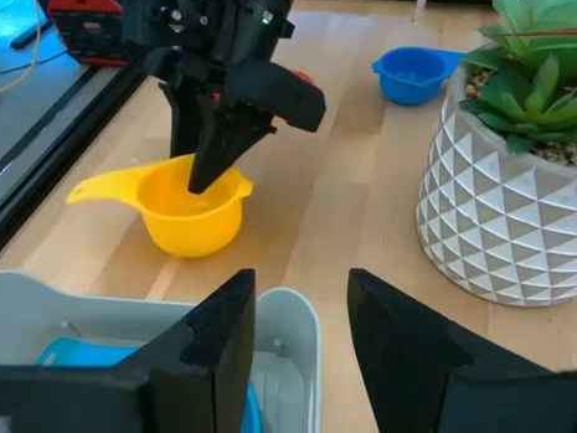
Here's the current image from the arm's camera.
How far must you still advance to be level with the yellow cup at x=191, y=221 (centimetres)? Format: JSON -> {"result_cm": 16.6}
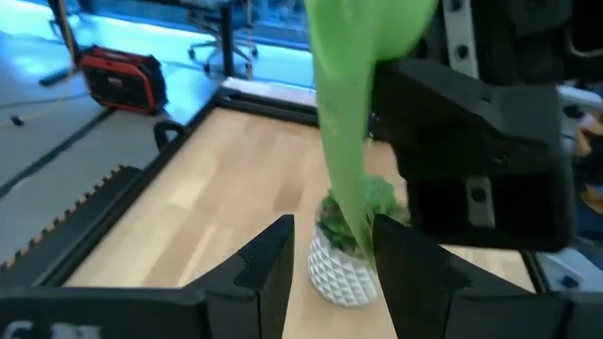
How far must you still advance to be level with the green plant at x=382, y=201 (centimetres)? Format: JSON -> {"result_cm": 25.9}
